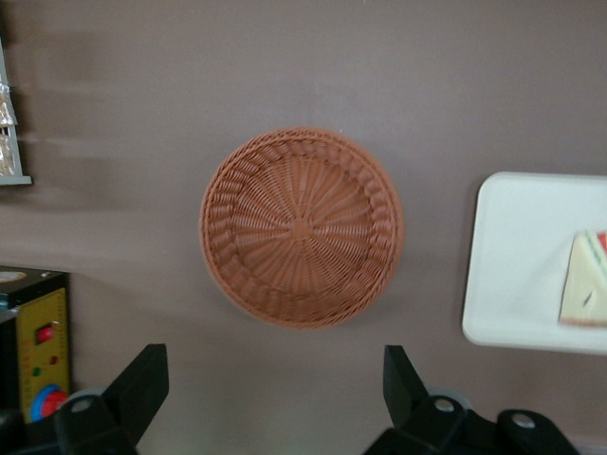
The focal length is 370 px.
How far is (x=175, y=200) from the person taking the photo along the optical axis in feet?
1.937

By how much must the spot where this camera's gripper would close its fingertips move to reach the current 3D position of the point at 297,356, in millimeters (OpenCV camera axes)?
(-3, 157, 453)

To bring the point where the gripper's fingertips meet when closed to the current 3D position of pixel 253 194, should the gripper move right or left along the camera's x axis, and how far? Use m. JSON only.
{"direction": "left", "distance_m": 0.068}

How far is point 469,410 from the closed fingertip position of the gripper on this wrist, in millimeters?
82

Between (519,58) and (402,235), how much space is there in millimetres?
303

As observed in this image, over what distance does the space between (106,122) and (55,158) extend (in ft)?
0.354

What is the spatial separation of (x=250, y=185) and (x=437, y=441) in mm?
504

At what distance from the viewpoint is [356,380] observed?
0.615 metres

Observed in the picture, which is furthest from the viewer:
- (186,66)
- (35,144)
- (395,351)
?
(35,144)

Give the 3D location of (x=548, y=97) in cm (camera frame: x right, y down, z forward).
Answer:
(34.8, -19.4, 52.4)

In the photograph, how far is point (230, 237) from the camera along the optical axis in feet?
1.884

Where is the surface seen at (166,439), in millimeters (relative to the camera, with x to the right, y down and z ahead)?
(-253, 375, 662)

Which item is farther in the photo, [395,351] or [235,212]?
[235,212]

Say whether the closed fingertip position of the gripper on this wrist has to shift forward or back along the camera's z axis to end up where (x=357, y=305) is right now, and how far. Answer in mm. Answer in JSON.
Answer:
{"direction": "forward", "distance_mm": 376}

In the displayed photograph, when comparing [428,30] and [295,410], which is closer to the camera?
[428,30]

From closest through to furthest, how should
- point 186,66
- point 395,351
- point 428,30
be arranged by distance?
point 395,351
point 428,30
point 186,66

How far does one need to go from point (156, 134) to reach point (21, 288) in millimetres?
298

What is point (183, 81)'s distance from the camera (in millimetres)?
560

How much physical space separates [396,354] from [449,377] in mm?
544

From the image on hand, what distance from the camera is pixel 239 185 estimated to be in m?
0.557

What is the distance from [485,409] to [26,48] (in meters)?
0.935

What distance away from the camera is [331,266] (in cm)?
57.2

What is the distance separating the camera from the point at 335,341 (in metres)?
0.607

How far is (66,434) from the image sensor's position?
0.303 feet

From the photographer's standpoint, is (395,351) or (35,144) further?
(35,144)

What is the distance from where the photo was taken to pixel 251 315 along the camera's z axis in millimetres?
611

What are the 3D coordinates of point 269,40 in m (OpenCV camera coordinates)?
(-0.054, -0.284, 0.541)
